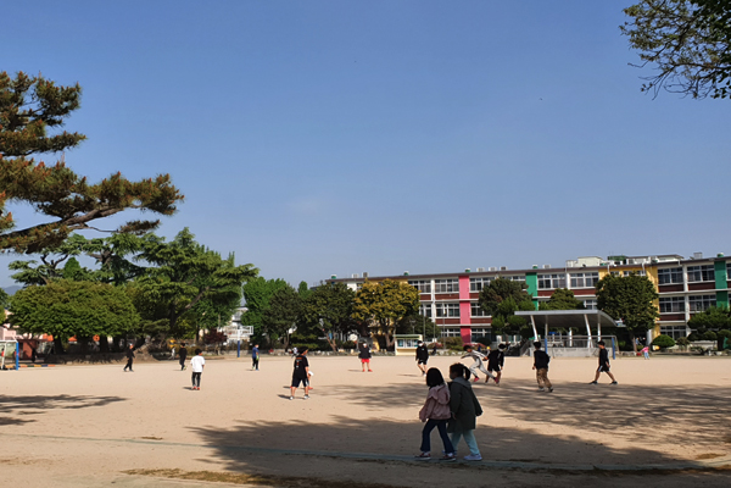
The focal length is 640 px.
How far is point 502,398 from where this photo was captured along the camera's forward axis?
60.6ft

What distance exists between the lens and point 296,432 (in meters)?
12.4

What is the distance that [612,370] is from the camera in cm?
3431

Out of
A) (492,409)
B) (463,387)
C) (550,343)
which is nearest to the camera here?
(463,387)

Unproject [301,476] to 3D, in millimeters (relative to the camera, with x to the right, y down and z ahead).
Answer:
(-834, 3026, 8281)

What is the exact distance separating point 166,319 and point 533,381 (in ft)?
135

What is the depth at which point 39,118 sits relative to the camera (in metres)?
15.0

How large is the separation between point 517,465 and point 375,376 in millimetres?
21461

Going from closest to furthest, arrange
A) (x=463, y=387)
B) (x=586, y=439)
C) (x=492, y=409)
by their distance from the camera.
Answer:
(x=463, y=387)
(x=586, y=439)
(x=492, y=409)

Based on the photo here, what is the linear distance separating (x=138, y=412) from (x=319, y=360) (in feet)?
129

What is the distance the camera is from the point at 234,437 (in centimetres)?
1183

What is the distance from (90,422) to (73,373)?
24.1 m

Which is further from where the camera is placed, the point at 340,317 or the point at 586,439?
the point at 340,317

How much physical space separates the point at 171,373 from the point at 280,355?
40.8 meters

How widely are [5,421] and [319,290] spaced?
65.7 metres

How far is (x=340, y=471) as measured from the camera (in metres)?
8.57

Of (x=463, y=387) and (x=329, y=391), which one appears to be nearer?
(x=463, y=387)

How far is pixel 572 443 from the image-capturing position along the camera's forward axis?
10.6 m

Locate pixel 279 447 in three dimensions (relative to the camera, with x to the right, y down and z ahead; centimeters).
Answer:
(-146, 346, 1082)

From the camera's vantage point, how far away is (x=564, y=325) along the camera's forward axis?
2542 inches

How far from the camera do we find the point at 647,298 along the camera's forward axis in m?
67.5

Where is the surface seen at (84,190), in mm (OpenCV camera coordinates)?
(-5910, -1115, 13367)

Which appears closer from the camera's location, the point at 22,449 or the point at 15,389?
the point at 22,449
